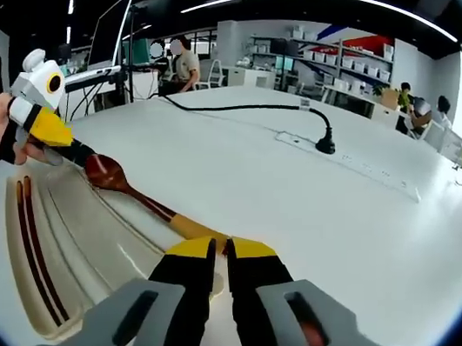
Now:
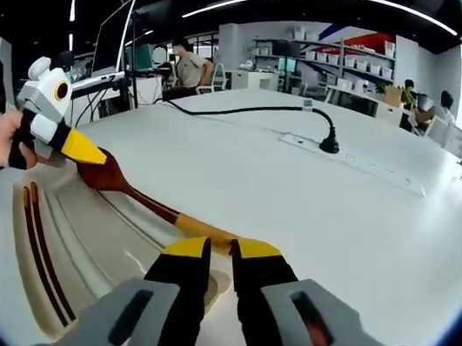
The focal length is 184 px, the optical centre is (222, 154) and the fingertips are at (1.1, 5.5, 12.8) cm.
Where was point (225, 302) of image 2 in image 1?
[220, 302]
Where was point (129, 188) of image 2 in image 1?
[124, 185]
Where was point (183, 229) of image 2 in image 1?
[178, 228]
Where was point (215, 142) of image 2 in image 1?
[210, 138]
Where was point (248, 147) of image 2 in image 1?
[243, 144]
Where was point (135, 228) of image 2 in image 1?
[128, 226]
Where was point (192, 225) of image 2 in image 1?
[186, 224]
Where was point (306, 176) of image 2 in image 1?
[302, 176]
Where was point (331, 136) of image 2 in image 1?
[327, 136]
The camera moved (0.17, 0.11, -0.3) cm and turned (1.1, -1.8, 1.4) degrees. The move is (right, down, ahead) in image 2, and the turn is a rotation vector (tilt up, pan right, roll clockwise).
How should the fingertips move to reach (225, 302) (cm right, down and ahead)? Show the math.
In image 1: (220, 302)
Lens distortion: too large to triangulate
Estimated depth ≈ 8.8 cm
Right of the camera ≈ 0.2 cm
Down from the camera ≈ 9.3 cm
Offset = (right, down, depth) − fingertips = (0.2, 9.3, 8.8) − (1.1, 5.5, 12.8) = (-0.9, 3.8, -4.0) cm
If I closed now, would that point be between the fingertips? no
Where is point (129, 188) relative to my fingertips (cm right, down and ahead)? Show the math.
In image 1: (124, 185)
Lens distortion: too large to triangulate
Estimated depth ≈ 16.0 cm
Right of the camera ≈ -9.0 cm
Down from the camera ≈ 3.2 cm
Offset = (right, down, depth) − fingertips = (-9.0, 3.2, 16.0) − (1.1, 5.5, 12.8) = (-10.1, -2.3, 3.2) cm
If I closed now, would that point be between the fingertips? no
